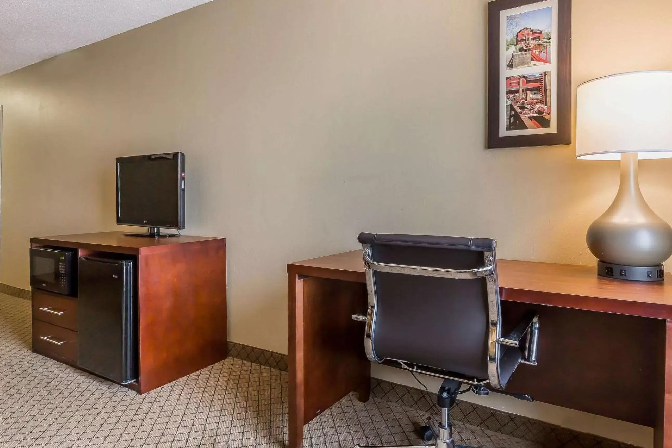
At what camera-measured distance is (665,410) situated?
108 cm

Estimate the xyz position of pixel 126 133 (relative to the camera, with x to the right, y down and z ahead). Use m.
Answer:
(-1.63, -0.71, 3.36)

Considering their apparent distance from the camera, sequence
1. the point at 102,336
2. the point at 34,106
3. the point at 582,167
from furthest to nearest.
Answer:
1. the point at 34,106
2. the point at 102,336
3. the point at 582,167

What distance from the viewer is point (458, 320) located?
4.27 feet

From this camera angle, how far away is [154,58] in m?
3.15

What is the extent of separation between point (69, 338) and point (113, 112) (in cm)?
180

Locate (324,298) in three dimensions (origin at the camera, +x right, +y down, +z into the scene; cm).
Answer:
(-5, 32, 186)

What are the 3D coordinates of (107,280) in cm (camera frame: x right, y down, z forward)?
(-123, 31, 234)

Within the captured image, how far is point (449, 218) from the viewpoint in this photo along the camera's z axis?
6.49 feet

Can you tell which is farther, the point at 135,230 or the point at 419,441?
the point at 135,230

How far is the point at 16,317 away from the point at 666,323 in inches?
178

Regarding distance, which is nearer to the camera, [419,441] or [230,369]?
[419,441]

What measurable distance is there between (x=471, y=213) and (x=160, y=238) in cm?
192

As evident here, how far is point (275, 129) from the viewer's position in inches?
100

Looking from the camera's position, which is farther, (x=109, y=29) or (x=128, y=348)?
(x=109, y=29)

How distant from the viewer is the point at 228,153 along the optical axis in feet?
9.09

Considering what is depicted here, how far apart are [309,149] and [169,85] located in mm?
1348

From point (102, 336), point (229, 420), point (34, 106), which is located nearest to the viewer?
point (229, 420)

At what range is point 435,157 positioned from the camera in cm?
201

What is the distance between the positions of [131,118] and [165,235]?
1.04m

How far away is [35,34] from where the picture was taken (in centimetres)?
337

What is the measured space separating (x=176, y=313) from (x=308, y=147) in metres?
1.21

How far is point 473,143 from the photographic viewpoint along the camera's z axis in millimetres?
1912
